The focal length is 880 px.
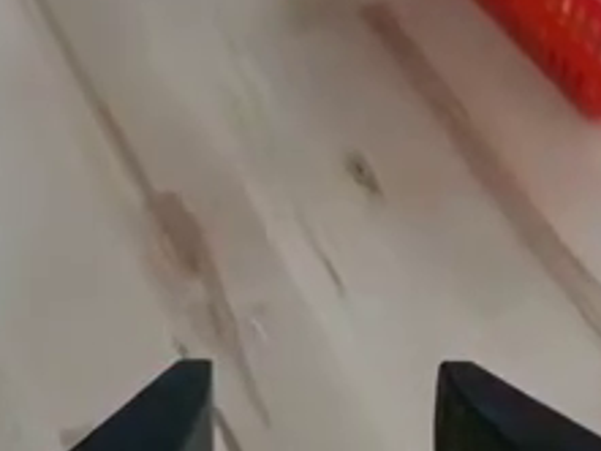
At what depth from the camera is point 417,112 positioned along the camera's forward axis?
0.33m

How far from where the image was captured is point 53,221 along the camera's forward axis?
29.6cm

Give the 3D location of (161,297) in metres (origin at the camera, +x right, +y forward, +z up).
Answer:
(-0.045, 0.283, -0.023)

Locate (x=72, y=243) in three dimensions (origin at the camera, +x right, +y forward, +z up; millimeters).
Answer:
(-76, 292, -6)

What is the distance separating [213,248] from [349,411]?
7.0 cm

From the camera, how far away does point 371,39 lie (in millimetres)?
344

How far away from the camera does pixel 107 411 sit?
0.26m

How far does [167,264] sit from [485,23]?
15.9 cm

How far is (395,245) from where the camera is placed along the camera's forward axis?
29.8 centimetres

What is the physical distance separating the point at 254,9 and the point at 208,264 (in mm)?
114

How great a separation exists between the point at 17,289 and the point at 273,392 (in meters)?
0.09

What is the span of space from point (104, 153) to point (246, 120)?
0.169 ft

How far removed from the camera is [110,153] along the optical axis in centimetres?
31.1

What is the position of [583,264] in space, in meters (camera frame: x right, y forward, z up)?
(0.093, 0.297, -0.013)

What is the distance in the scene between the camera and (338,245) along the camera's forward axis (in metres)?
0.30

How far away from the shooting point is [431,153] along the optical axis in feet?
1.04

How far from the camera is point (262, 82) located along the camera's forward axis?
0.33 m
